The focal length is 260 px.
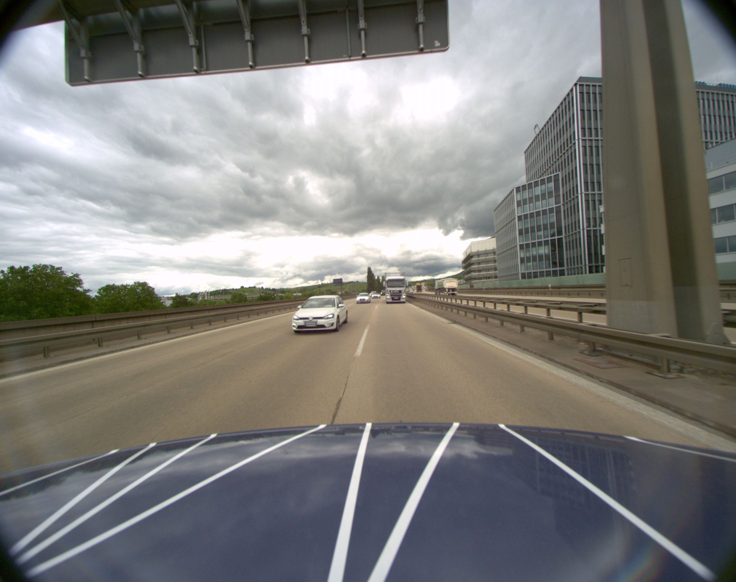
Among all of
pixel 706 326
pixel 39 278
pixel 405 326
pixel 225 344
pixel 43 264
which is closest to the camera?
pixel 706 326

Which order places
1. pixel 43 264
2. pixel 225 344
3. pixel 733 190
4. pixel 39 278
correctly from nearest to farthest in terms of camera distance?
pixel 225 344 → pixel 733 190 → pixel 39 278 → pixel 43 264

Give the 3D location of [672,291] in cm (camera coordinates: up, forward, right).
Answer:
(5, 418, 491)

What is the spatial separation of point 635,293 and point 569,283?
93.2 ft

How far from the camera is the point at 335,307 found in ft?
35.3

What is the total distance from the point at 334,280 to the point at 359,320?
1710 inches

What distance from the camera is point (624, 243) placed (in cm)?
456

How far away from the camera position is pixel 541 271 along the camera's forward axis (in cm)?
7286

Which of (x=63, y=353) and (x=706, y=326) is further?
(x=63, y=353)

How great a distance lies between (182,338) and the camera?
10547 mm

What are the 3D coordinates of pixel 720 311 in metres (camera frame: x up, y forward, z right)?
(-0.28, 4.01, 5.45)

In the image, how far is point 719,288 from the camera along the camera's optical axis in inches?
158

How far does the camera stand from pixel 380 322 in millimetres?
13112

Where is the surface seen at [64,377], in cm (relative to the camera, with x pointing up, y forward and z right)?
(-189, 583, -689)

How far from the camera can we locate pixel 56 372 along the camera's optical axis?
6250mm

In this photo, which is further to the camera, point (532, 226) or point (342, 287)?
point (532, 226)

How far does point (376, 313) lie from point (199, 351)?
459 inches

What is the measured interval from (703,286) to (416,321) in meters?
9.78

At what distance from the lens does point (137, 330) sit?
9.23m

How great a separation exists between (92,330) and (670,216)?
15548 millimetres

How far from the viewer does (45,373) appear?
20.4 feet

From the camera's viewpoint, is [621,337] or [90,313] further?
[90,313]

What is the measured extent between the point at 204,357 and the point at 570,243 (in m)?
82.9
